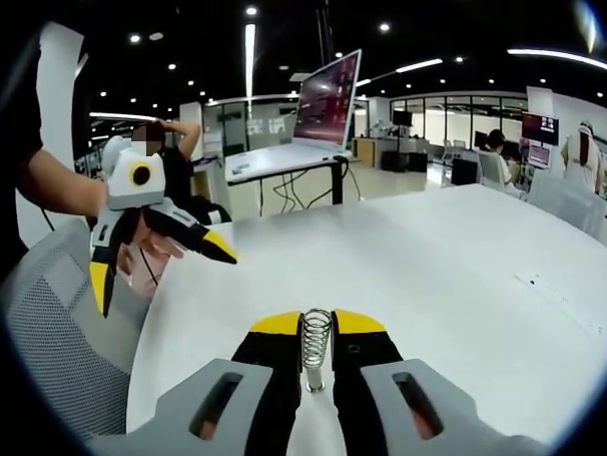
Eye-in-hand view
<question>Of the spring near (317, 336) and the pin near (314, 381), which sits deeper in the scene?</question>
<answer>pin</answer>
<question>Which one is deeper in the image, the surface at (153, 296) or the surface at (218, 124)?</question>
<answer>surface at (218, 124)</answer>
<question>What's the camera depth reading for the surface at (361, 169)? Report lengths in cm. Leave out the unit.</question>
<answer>470.7</answer>
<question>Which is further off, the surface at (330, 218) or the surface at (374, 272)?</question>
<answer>surface at (330, 218)</answer>
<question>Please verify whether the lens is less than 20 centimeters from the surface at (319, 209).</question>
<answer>No.</answer>
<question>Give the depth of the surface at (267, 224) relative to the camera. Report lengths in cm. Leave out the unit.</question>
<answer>49.3</answer>
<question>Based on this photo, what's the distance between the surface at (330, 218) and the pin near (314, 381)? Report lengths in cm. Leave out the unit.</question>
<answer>39.2</answer>
